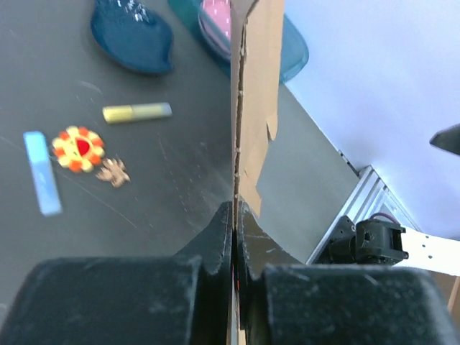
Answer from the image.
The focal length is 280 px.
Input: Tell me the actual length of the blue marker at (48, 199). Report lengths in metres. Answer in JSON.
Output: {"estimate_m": 0.122}
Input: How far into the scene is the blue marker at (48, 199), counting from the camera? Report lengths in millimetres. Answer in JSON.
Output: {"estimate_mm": 377}
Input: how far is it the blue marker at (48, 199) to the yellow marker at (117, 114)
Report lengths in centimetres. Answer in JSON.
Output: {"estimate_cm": 17.1}
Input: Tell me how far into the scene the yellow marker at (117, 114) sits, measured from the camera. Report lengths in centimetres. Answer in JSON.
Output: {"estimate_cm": 46.8}
